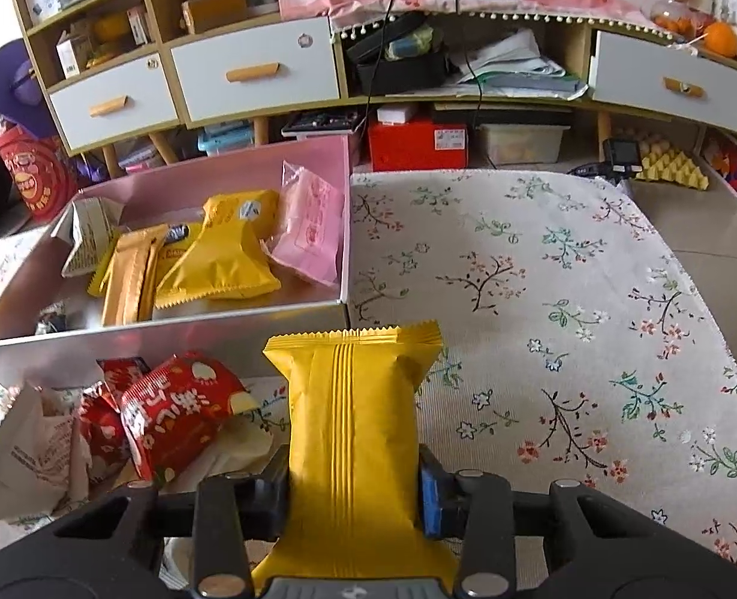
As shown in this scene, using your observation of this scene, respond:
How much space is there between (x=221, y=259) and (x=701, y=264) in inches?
37.46

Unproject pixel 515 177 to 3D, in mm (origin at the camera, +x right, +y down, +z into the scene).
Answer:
(126, -108, 363)

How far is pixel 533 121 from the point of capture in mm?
942

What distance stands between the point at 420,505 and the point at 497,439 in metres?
0.10

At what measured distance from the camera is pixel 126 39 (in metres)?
0.93

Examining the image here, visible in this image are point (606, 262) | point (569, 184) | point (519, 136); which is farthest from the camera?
point (519, 136)

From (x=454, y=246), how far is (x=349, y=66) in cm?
76.9

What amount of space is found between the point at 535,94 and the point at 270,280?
857 mm

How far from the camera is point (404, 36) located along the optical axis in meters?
0.81

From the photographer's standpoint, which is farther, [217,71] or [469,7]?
[217,71]

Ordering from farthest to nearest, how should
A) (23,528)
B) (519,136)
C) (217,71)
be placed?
(519,136), (217,71), (23,528)

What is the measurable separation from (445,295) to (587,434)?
0.12m

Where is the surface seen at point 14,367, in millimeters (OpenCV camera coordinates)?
(-223, 35, 214)

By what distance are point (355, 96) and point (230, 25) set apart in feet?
1.07

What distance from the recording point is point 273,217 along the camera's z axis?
0.27 meters

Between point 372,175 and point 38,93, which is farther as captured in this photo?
point 38,93

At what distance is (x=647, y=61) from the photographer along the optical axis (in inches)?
29.29

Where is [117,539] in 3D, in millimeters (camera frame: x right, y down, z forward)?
(-42, 39, 58)

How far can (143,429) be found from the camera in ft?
0.50

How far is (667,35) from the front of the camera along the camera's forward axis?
2.303 ft

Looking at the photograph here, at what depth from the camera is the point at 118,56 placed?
0.90 metres

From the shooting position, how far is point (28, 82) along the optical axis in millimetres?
863
